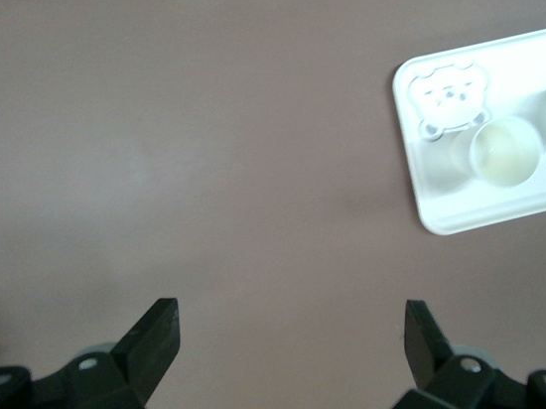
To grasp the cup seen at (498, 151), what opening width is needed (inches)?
Somewhere near 4.0in.
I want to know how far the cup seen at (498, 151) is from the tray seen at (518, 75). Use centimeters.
About 9.8cm apart.
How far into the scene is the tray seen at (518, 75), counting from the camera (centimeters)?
Depth: 48.1cm.
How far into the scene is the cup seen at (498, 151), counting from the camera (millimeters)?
483mm or so.
